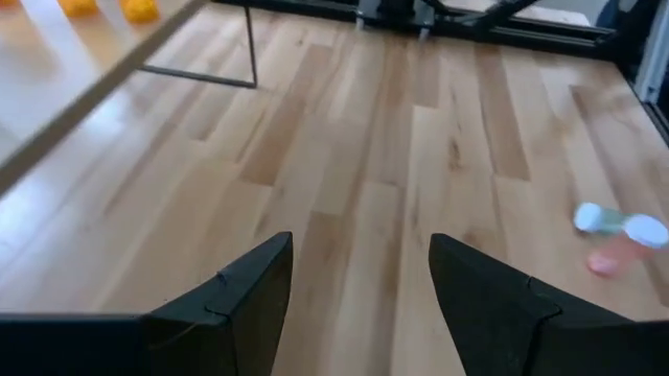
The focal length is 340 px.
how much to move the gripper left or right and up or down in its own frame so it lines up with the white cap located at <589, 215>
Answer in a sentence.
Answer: To center the white cap located at <589, 215> on the tool axis, the gripper moves 9 inches to the right and 3 inches down.
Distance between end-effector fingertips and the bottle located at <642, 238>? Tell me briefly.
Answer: About 10 inches straight-line.
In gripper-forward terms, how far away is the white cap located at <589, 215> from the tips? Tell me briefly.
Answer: About 8 inches along the axis.
